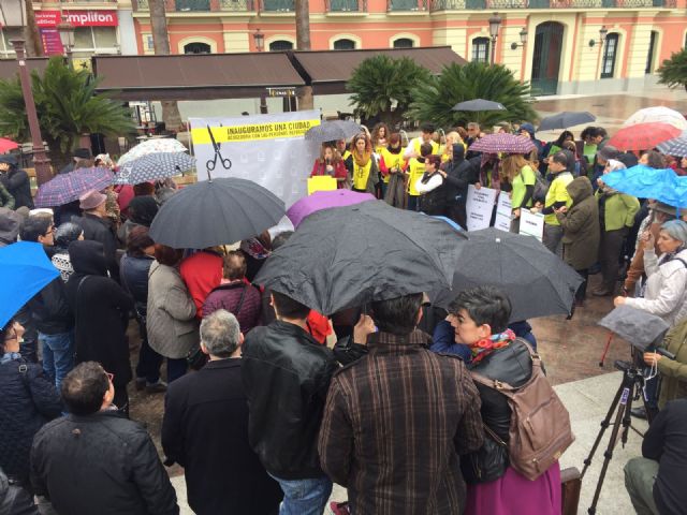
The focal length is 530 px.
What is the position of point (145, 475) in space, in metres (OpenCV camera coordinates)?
(-0.90, 0.99, 2.41)

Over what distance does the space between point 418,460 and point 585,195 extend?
15.3 ft

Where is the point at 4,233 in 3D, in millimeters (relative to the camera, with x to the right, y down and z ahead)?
(-3097, -221, 4875)

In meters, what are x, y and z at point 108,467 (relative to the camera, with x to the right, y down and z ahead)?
(-1.03, 0.92, 2.34)

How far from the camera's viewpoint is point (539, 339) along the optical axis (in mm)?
5617

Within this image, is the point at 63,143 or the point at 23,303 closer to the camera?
the point at 23,303

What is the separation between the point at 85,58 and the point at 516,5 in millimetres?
23083

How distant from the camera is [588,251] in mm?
5969

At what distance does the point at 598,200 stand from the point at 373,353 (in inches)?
200

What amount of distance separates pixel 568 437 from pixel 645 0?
36821 millimetres

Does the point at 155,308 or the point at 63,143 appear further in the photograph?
the point at 63,143

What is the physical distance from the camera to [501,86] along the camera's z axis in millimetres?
8758

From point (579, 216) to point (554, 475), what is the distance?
404cm

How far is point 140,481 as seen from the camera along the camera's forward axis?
7.89ft

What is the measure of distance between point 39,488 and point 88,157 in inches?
234

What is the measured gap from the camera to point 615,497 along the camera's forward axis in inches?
138

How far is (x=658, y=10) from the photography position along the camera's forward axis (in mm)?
31484

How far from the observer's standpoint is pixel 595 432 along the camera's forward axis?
161 inches

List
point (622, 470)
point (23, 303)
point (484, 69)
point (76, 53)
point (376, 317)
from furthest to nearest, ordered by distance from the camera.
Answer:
point (76, 53), point (484, 69), point (622, 470), point (23, 303), point (376, 317)

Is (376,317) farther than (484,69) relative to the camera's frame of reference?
No

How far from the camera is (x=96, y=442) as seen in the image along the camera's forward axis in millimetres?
2340

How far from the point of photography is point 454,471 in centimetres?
223

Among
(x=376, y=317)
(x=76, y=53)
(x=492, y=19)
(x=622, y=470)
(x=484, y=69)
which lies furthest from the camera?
(x=76, y=53)
